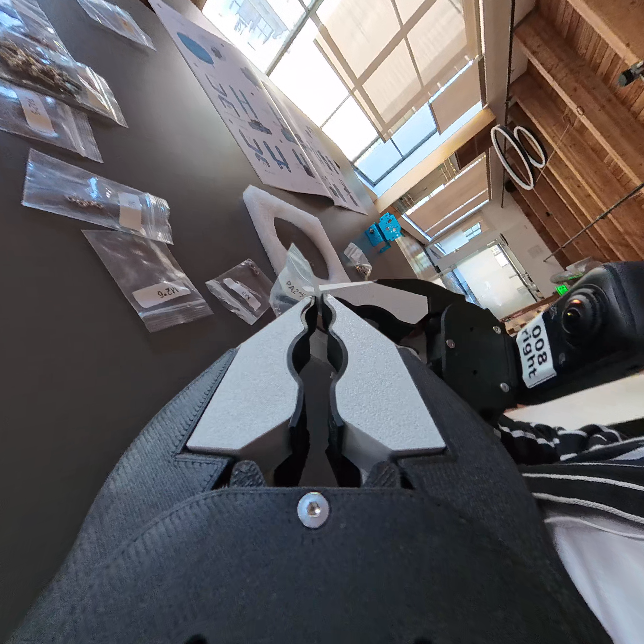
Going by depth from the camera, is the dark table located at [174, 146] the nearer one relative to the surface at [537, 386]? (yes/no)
No.
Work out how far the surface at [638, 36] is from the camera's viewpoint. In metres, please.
It's 2.443m away.
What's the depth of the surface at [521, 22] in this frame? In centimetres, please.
Looks like 377.4cm.
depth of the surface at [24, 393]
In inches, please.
Its depth is about 3.7in.
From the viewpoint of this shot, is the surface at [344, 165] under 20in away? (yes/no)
No.
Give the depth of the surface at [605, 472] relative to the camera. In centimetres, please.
About 18.8cm.
